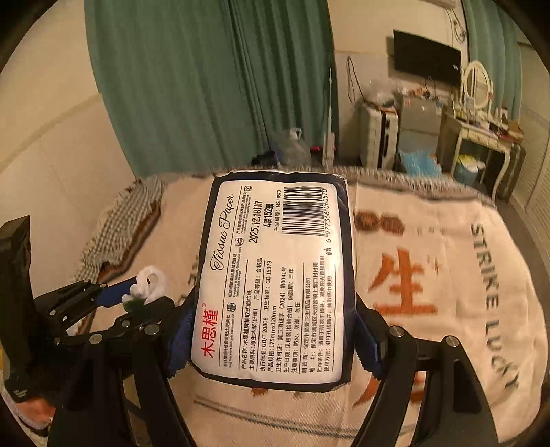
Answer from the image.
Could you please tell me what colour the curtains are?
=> The curtains are a muted green.
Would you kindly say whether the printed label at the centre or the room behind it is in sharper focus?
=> The printed label at the centre.
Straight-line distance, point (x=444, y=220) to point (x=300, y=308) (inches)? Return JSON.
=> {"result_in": 22}
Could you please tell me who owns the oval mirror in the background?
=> I'm sorry, but I can't tell from the photo who owns the mirror.
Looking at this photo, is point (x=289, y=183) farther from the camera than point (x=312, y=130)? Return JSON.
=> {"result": false}
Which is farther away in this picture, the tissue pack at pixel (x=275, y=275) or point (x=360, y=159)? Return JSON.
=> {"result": "point (x=360, y=159)"}
